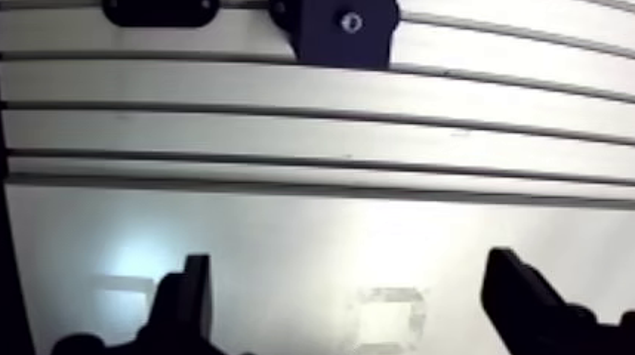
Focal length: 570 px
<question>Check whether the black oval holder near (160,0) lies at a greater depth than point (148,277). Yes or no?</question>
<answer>no</answer>
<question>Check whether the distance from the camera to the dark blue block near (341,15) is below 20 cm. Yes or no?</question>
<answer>no</answer>
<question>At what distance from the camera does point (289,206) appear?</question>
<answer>56.4 cm</answer>
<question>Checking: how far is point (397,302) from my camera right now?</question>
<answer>63.0 cm</answer>
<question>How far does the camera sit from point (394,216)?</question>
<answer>58.4 cm</answer>
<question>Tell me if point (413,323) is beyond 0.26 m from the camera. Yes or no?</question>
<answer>yes</answer>
